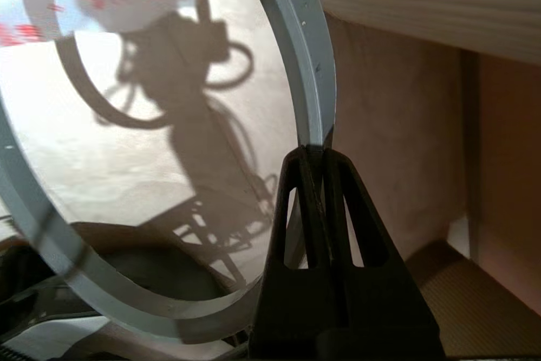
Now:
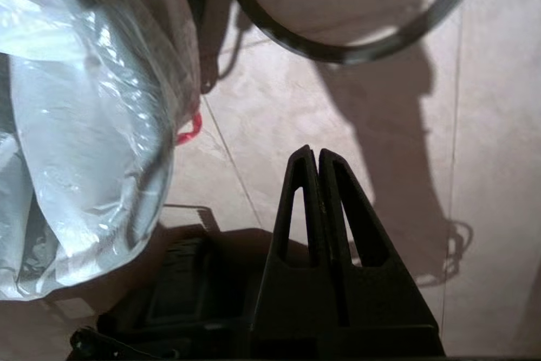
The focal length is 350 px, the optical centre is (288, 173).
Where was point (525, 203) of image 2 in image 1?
[286, 133]
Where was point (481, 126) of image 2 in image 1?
[216, 78]
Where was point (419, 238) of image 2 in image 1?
[225, 188]
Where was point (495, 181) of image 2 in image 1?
[253, 120]
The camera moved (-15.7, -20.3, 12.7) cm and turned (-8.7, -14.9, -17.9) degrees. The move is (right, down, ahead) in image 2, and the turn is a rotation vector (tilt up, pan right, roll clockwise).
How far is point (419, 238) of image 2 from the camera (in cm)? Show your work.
Match in image 1: (225, 188)
Lens distortion: small
Without the rotation = (225, 188) rotated by (8.7, 14.9, 17.9) degrees = (322, 130)
Parallax in y = 130 - 238 = -108 px
Pixels from centre = 130 - 173 = -43 px
Depth = (focal length * move down - pixels from centre * move ahead) / parallax = (350 * (-20.3) - (-43) * 12.7) / (-108) = (-7105 - (-546.1)) / (-108) = -6558.9 / (-108) = 60.7 cm
